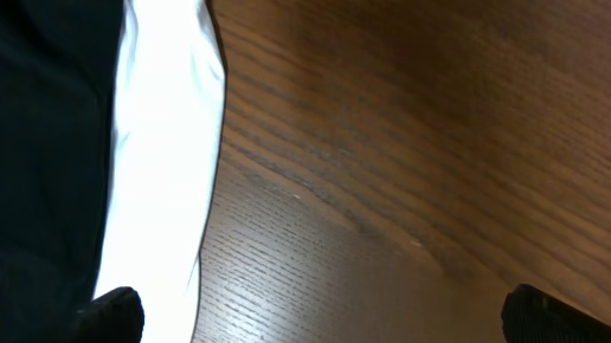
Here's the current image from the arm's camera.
> What distance is the point at (473, 266) from the camera at in metres? Roughly is fine. Digits only.
0.24
> The point at (310, 98) is how far from the camera in metres? Roughly is fine. Digits only.
0.23
> How far does the camera sit from the point at (483, 217) in metres? Roughly is fine. Digits only.
0.23
> depth from camera for the point at (469, 121)
Report lengths in metres. Roughly is fine. Digits only.
0.23
